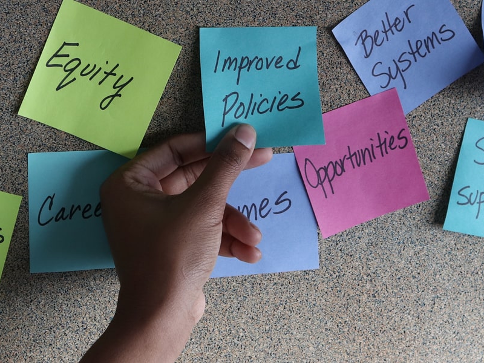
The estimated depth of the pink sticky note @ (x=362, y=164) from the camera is 0.452 metres.
